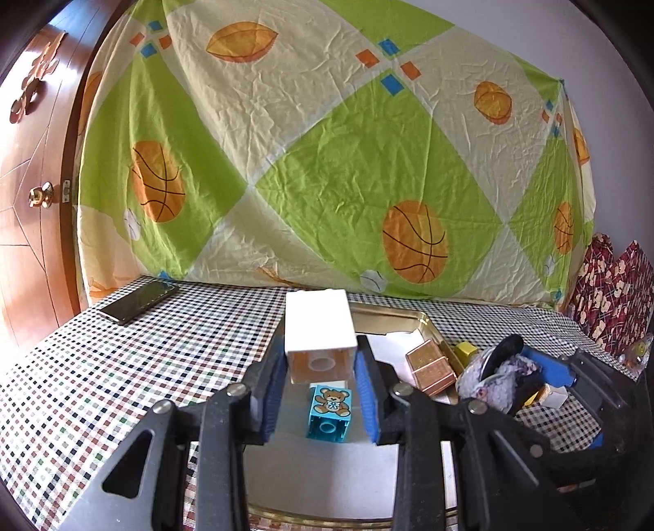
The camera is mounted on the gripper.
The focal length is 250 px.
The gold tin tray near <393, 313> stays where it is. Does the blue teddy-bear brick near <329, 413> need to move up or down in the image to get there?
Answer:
Up
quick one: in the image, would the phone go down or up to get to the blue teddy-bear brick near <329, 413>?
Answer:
Down
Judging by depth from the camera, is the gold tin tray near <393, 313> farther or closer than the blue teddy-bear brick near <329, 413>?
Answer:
Farther
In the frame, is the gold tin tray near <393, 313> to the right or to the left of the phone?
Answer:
Right
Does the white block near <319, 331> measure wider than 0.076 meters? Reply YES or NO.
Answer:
NO
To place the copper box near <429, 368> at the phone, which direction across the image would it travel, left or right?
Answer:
Left
